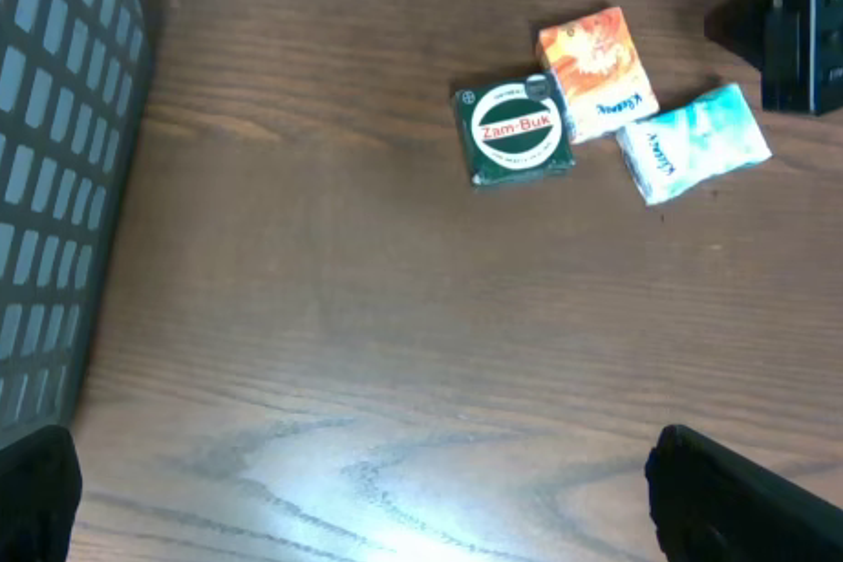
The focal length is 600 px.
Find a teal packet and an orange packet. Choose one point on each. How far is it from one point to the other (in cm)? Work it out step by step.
Teal packet: at (695, 141), depth ≈ 35.4 cm
Orange packet: at (591, 57), depth ≈ 37.1 cm
Difference in the image plane ≈ 7.9 cm
Depth difference = 37.1 − 35.4 = 1.7 cm
Total distance = √(difference in the image plane² + depth difference²) = √(7.9² + 1.7²) = 8.1 cm
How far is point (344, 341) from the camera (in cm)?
38.7
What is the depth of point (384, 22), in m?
0.412
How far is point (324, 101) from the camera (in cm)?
40.7
